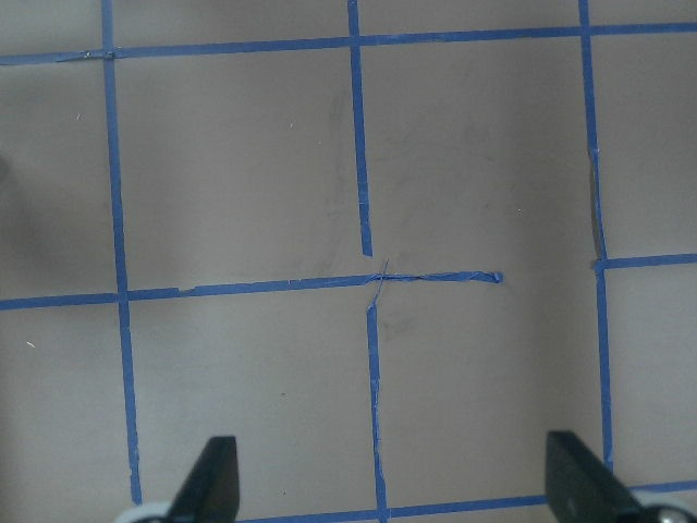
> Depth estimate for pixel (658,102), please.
Approx. 51.7 centimetres.
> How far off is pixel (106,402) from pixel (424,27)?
Approx. 48.9 centimetres.
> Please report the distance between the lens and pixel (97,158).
Approx. 49.3 centimetres.
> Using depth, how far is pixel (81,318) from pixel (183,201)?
Approx. 15.3 centimetres.
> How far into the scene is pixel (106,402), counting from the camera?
Approx. 50.0 centimetres.
